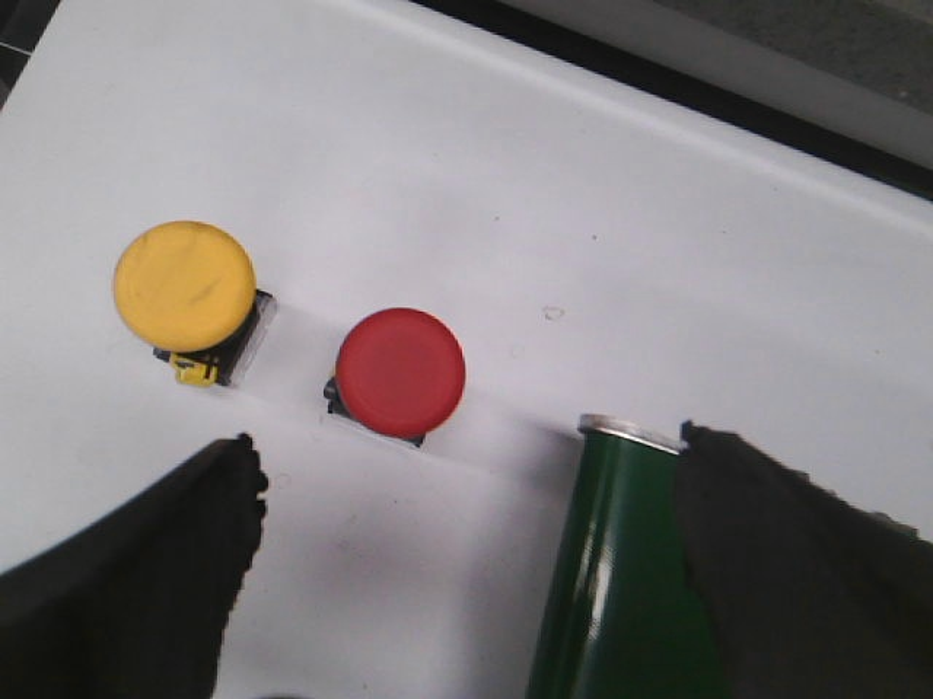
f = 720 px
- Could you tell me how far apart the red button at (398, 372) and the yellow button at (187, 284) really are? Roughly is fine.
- Approximately 7 centimeters
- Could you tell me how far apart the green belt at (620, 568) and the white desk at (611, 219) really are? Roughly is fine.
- Approximately 16 centimeters
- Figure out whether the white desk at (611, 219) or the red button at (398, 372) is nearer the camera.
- The red button
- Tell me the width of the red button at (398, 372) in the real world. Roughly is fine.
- Approximately 4 centimeters
